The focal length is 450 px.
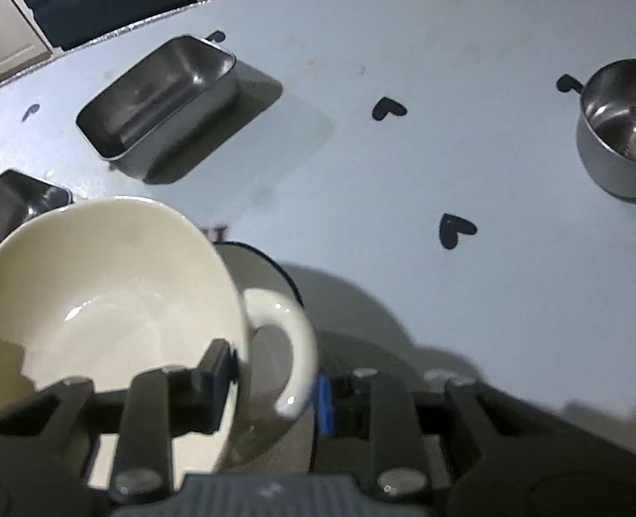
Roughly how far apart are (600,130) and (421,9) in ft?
0.70

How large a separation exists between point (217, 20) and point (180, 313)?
0.39 meters

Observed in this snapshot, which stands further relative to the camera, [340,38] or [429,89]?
[340,38]

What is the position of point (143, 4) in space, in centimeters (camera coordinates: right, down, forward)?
(-35.4, -53.5, 77.2)

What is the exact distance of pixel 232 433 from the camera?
0.12 m

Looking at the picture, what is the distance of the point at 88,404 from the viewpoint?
0.08 metres

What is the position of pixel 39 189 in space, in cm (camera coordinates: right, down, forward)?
(-23.9, -5.9, 32.8)

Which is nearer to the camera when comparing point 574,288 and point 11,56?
point 574,288

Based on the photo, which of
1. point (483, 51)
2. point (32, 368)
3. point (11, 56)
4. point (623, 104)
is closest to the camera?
point (32, 368)

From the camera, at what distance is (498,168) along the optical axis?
0.28m

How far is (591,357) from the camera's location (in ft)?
0.70

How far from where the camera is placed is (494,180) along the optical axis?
28.0 cm

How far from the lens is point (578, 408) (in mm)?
205

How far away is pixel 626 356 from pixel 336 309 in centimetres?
18.0

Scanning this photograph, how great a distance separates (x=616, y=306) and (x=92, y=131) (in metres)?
0.42

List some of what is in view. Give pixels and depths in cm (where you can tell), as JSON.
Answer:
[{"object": "table", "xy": [390, 179], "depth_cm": 29.7}, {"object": "dark-rimmed plate", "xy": [264, 271]}]

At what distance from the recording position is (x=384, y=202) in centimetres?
28.9

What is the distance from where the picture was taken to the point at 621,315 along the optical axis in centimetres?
22.1
